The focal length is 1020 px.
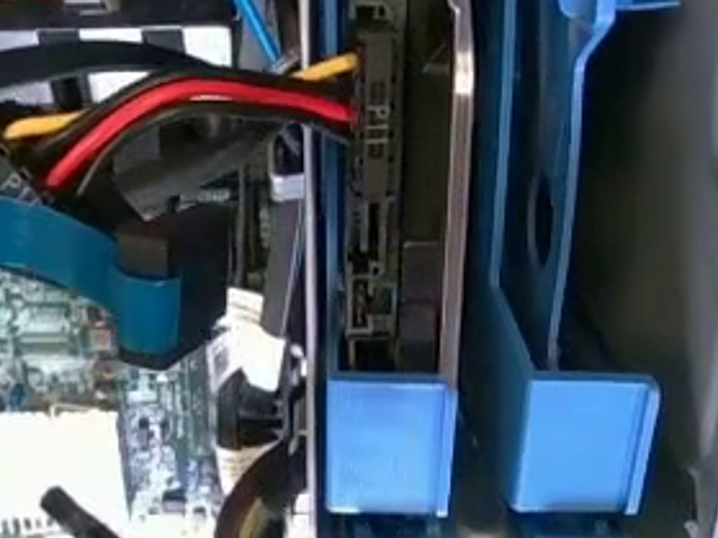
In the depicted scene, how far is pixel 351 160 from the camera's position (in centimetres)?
14.7

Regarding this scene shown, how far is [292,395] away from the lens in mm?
258

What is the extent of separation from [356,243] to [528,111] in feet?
0.173

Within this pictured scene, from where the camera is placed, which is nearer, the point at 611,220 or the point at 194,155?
the point at 194,155

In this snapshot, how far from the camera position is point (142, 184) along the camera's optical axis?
0.150 m

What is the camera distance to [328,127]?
0.141 meters

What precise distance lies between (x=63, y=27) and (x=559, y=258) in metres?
0.103

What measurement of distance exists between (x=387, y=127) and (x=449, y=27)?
0.019 meters

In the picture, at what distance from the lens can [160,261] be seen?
0.103 meters

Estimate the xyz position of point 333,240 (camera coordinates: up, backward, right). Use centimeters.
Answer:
(0.5, -16.7, -0.4)

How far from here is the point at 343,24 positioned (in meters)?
0.148

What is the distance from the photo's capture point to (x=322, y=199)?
164mm

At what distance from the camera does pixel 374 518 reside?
0.594ft

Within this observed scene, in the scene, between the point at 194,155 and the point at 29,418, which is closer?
the point at 194,155

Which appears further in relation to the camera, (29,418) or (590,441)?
(29,418)

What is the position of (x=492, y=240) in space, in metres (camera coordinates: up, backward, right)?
(0.005, -0.198, 0.025)

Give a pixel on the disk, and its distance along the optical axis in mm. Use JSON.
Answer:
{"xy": [456, 163], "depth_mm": 158}
